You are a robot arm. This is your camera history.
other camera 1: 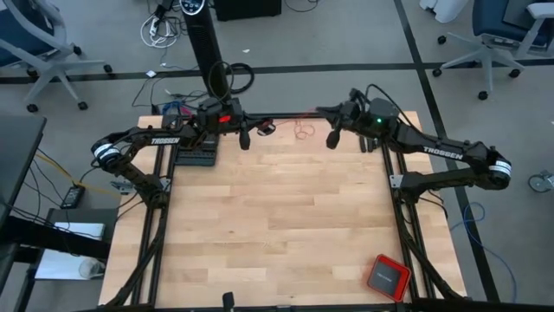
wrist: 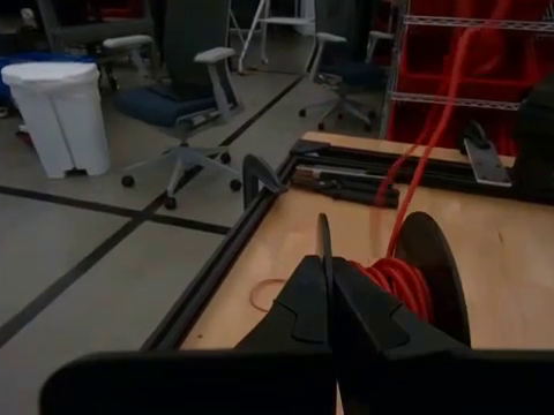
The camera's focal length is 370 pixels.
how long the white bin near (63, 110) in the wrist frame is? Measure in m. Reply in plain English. Roughly 0.66 meters.
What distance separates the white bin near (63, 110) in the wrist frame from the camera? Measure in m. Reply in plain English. I'd say 2.01 meters.
